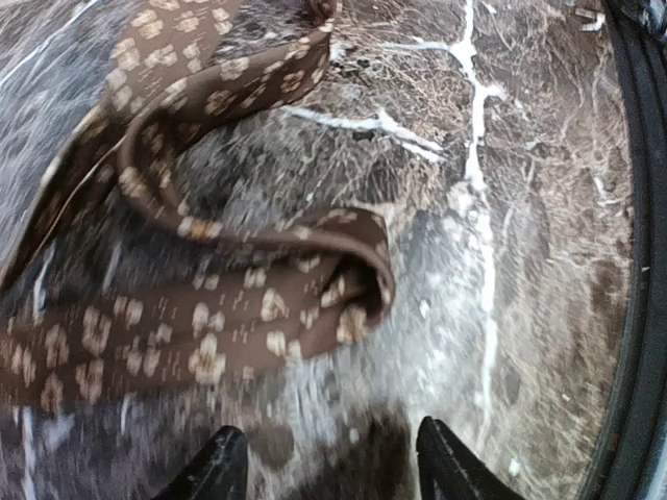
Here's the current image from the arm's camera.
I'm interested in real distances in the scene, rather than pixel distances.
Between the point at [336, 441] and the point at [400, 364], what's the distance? roughly 1.3 inches
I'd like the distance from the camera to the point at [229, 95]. roughly 4.3 inches
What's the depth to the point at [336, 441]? roughly 4.1 inches
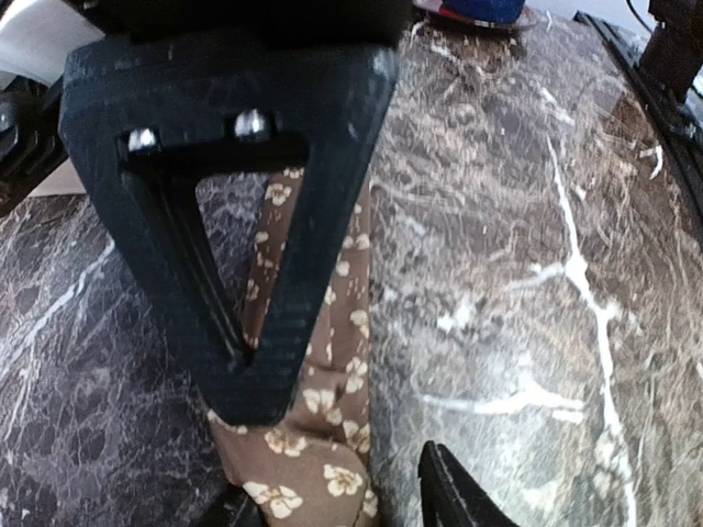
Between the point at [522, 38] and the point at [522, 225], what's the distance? roughly 10.0 inches
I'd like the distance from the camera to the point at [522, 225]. roughly 6.7 inches
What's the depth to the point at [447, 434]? roughly 4.7 inches
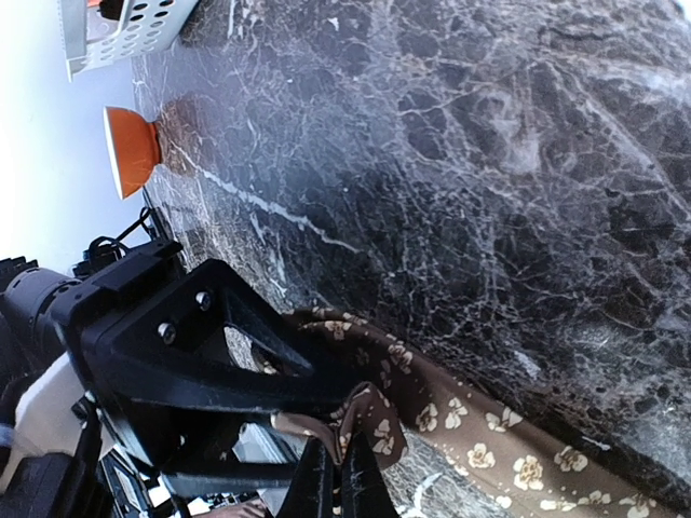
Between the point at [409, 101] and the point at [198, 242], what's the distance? roughly 11.5 inches
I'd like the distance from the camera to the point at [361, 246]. roughly 5.0 inches
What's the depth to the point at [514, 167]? roughly 2.8 inches
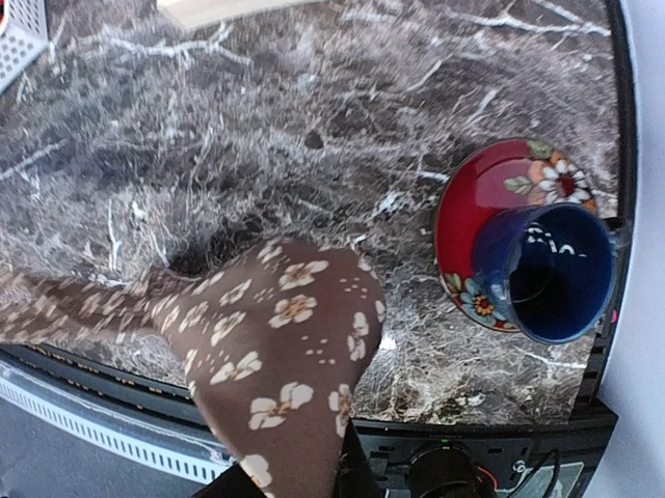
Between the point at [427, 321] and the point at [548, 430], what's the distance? roughly 7.6 inches
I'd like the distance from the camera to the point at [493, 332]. roughly 11.1 inches
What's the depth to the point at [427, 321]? roughly 11.3 inches
